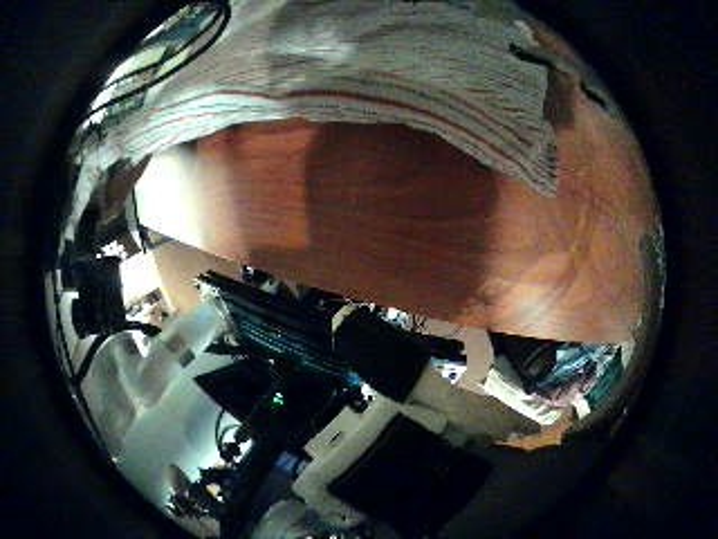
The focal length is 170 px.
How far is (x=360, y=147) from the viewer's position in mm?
85

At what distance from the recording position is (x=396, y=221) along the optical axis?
3.81 inches

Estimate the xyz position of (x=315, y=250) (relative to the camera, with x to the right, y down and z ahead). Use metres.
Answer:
(-0.028, -0.011, 0.124)

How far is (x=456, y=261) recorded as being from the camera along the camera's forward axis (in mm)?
94

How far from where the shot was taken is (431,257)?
0.10m

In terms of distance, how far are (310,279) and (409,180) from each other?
102 millimetres

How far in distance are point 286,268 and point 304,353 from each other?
9.10 inches

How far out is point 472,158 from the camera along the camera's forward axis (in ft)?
0.22

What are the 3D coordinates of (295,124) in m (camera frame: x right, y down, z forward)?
(-0.038, -0.093, 0.088)

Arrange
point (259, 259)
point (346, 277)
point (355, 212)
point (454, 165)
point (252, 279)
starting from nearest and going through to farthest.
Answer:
1. point (454, 165)
2. point (355, 212)
3. point (346, 277)
4. point (259, 259)
5. point (252, 279)

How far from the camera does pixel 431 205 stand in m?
0.09

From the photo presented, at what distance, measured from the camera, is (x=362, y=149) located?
85mm

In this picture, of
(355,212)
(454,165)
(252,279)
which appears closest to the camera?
(454,165)

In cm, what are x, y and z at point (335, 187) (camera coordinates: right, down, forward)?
(-1.1, -4.8, 10.0)

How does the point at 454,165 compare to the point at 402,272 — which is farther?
the point at 402,272

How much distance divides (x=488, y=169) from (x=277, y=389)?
0.42 m

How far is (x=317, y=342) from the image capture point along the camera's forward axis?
10.47 inches

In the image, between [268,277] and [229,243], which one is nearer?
[229,243]

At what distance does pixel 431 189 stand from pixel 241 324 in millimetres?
438

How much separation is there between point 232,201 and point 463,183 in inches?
7.14

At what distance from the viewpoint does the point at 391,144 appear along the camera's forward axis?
3.13 inches

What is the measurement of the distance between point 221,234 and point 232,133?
10.5cm

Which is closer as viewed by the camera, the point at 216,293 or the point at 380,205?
the point at 380,205
